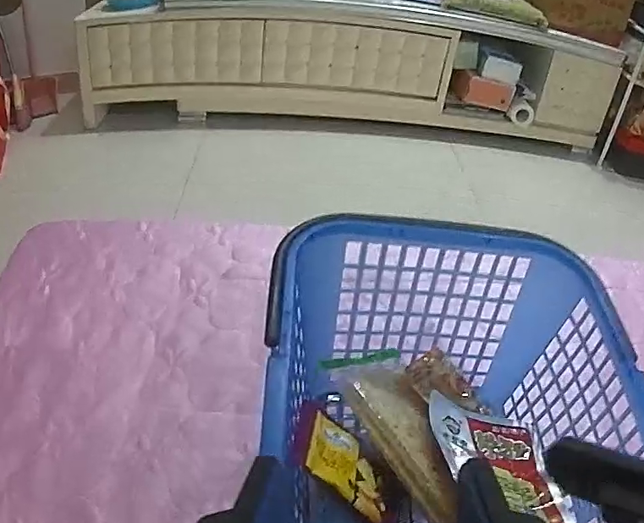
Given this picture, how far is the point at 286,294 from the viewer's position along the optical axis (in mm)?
237

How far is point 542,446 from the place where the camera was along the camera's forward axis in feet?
0.918

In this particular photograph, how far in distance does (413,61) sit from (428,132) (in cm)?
26.0

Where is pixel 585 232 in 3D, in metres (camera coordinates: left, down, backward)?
(-0.736, -0.100, -1.333)

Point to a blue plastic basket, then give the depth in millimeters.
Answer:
(412, 240), 284 millimeters

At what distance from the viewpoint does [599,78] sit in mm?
1469

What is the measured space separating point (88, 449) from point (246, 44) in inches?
53.41

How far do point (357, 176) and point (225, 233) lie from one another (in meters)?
0.972

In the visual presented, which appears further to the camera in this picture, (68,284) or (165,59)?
(165,59)

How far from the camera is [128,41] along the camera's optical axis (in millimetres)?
1381

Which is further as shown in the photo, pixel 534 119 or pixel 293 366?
pixel 534 119

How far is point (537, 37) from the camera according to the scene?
1386 millimetres

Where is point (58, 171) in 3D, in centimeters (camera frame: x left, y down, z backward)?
(76.0, -27.9, -135.3)

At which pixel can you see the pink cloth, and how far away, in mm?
[90,410], 318 mm

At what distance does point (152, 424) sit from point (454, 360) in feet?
0.676

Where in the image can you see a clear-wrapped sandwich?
(404, 443)

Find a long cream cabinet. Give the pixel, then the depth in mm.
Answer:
[277, 54], 1447 mm

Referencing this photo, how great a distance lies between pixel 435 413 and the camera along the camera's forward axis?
0.265 metres

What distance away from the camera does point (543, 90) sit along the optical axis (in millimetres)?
1520

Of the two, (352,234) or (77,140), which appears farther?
(77,140)

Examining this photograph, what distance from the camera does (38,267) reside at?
0.419m
